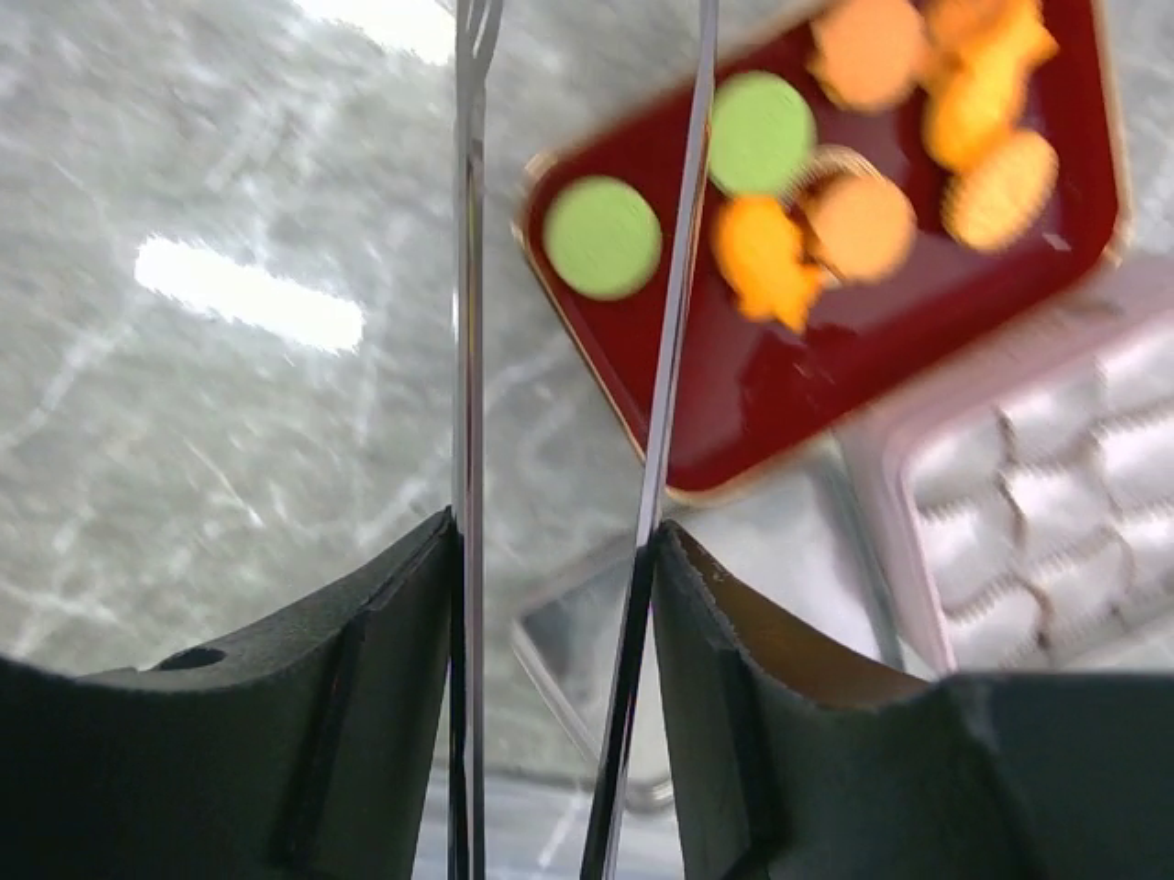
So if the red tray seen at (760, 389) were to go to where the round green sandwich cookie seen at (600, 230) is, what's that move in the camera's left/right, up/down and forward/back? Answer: left 7.5 cm, then up 5.9 cm, then back 5.1 cm
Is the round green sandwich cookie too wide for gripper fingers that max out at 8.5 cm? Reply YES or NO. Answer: NO
